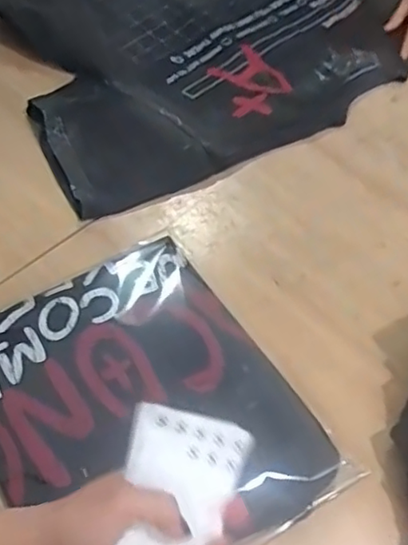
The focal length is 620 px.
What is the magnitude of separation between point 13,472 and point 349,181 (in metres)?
0.52

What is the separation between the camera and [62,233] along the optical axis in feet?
2.28

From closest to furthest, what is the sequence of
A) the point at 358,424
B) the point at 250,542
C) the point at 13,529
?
the point at 13,529
the point at 250,542
the point at 358,424

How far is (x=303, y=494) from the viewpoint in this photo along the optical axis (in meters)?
0.55

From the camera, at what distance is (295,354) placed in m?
0.65

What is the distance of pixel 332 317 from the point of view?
2.232ft

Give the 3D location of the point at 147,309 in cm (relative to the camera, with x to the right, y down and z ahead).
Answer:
(-6.0, 3.9, 64.5)

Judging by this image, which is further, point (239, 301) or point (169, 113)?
point (169, 113)

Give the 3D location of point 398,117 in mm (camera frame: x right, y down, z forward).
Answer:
(262, -210, 865)

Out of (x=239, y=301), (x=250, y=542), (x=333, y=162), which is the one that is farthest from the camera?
(x=333, y=162)

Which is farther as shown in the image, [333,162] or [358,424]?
[333,162]

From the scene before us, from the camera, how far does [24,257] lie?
2.198 feet

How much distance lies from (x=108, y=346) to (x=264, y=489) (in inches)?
7.57

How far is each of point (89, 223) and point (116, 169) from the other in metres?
0.09

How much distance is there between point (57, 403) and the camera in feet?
1.83

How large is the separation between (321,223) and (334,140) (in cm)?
14.9

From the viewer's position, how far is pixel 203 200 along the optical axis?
29.71 inches

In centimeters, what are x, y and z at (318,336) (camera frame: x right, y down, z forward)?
(12.0, 6.8, 66.6)

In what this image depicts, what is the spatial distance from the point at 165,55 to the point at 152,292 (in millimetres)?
434

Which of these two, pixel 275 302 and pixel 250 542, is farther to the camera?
pixel 275 302

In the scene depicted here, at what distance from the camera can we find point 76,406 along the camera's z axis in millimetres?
559

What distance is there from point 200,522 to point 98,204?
42.8 centimetres

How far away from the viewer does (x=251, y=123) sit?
2.752 ft
